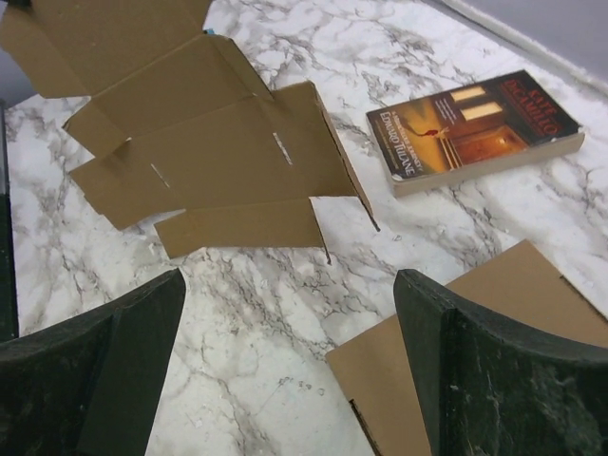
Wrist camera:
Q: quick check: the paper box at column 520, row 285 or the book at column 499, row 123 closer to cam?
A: The paper box.
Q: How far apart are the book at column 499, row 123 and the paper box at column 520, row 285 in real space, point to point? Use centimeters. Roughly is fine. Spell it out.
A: Twenty centimetres.
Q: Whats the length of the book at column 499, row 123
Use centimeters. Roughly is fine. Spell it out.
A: Twenty centimetres.
